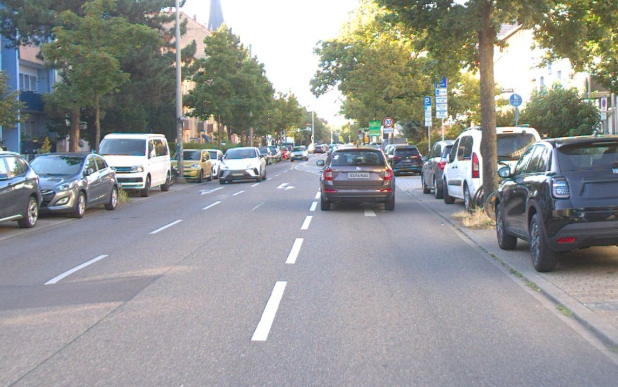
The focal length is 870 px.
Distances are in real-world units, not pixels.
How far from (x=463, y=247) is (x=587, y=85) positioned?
110 feet

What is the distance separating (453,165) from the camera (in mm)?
20862

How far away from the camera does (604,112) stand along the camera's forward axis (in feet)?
152

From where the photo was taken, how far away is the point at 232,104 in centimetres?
6100

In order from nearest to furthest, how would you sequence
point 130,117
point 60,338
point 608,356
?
point 608,356, point 60,338, point 130,117

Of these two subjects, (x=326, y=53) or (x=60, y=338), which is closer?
(x=60, y=338)

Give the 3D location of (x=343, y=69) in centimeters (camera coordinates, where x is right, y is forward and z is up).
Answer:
(234, 5895, 801)

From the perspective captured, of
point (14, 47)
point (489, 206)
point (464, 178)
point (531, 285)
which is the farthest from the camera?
point (14, 47)

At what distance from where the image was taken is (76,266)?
1194 centimetres

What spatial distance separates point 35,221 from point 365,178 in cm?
705

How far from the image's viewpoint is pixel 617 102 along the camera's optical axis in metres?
43.6

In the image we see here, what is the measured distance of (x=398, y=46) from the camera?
172 ft

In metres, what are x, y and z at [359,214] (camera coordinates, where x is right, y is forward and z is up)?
(1.10, 18.93, -0.43)

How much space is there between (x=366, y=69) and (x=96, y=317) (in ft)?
148

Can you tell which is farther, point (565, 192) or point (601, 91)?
point (601, 91)

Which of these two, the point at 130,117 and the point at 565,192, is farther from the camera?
the point at 130,117

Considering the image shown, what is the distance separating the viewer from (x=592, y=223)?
9.61m

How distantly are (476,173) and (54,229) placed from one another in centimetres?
886

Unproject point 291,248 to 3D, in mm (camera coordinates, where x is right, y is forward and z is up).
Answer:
(-253, 12898, -761)

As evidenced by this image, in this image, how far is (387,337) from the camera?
706 cm

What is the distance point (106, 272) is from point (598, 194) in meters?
5.97

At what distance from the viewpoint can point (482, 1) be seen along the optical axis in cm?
1605

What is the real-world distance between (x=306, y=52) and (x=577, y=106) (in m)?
28.8
